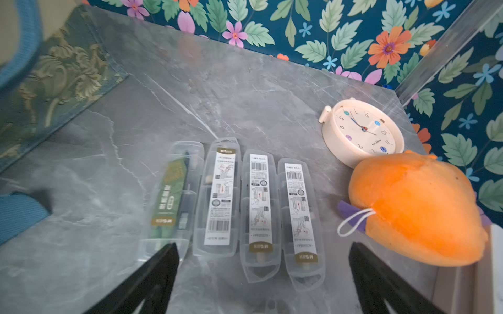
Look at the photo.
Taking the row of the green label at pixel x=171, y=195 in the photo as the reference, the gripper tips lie below it.
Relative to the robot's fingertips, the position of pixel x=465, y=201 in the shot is higher.
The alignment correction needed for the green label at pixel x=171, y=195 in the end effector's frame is 9.5 centimetres to the left and 3.5 centimetres down.
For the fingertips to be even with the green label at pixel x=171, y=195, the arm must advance 8.7 centimetres.
